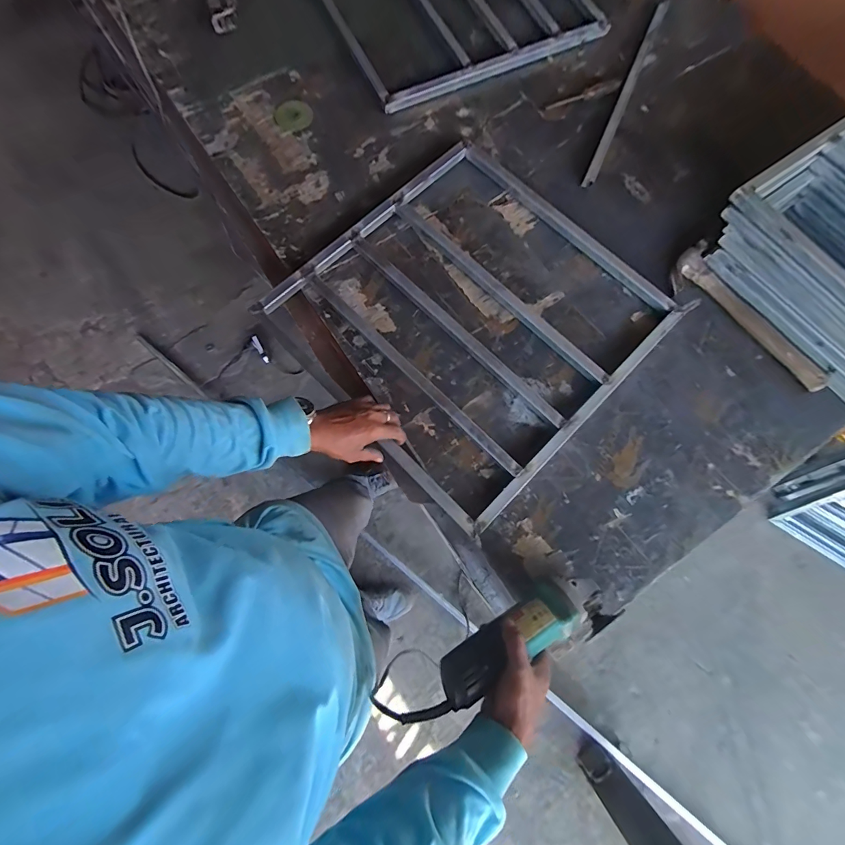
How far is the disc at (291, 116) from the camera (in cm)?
81.7
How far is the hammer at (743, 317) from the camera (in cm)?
70.4
